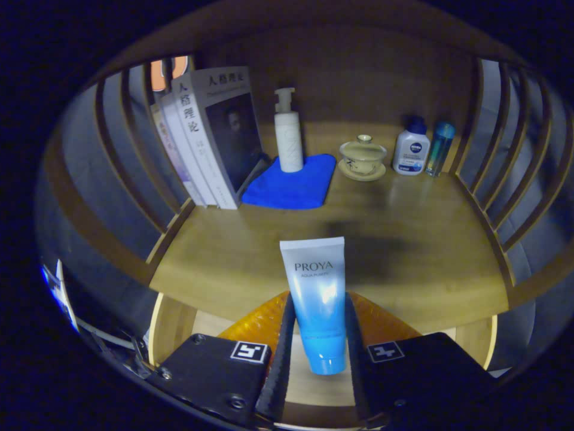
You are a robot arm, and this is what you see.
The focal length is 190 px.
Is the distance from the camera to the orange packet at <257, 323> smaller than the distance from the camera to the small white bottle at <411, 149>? Yes.
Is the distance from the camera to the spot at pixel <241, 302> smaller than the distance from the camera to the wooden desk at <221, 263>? Yes.
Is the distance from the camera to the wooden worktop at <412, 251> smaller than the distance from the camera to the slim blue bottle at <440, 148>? Yes.
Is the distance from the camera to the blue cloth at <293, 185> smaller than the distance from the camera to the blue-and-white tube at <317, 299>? No.
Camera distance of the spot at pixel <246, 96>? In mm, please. The depth is 277 millimetres.
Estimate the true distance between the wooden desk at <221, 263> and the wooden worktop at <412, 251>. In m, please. Approximately 0.253 metres.
